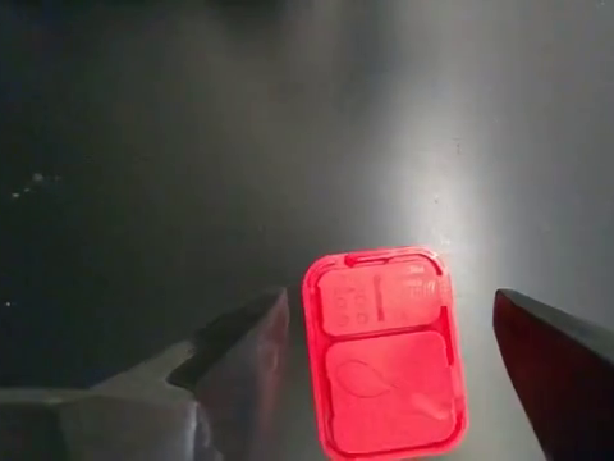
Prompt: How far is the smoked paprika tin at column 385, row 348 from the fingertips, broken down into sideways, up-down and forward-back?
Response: Relative to the gripper's fingertips, the smoked paprika tin at column 385, row 348 is positioned 0.1 cm left, 2.0 cm down and 0.8 cm forward.

